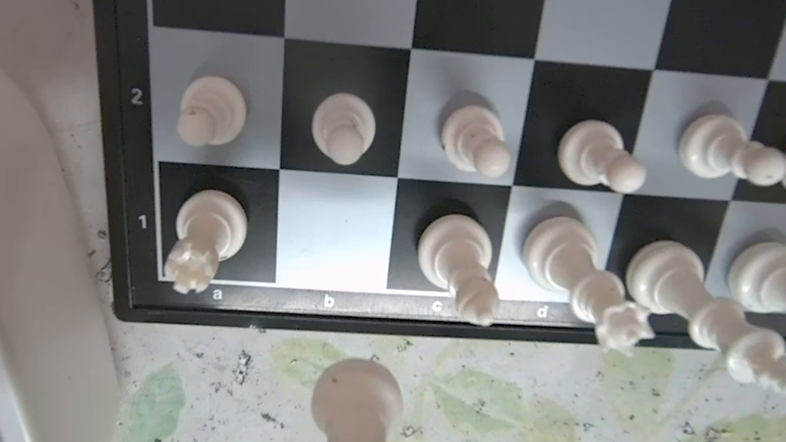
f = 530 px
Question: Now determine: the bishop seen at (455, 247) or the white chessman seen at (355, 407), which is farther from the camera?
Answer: bishop

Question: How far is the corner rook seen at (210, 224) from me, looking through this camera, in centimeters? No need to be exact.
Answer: 13

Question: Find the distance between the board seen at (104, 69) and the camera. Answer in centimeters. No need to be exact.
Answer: 13

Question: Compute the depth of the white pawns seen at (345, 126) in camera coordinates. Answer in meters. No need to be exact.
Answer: 0.13

